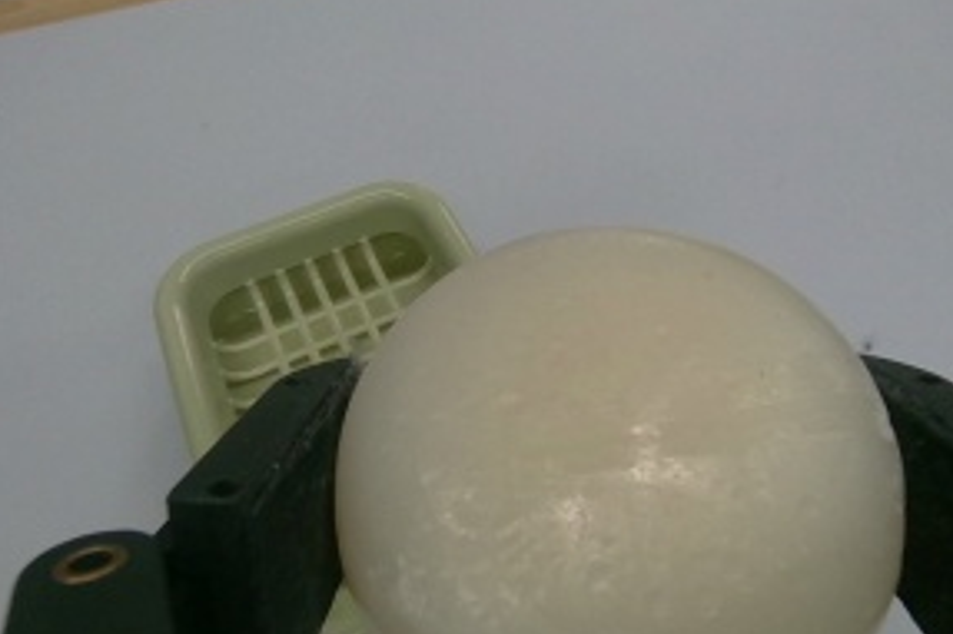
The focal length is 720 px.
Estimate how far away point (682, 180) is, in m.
0.255
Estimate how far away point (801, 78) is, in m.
0.284
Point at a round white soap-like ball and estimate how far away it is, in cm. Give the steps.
Position in the image: (622, 486)
Edges: (340, 494), (901, 494)
Size in pixels = 901 - 340 = 561 px
Physical size ~ 5.9 cm
Distance from the camera = focal length * physical size / size in pixels = 720 * 5.9 / 561 = 7.6 cm
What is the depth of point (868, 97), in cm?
27.8
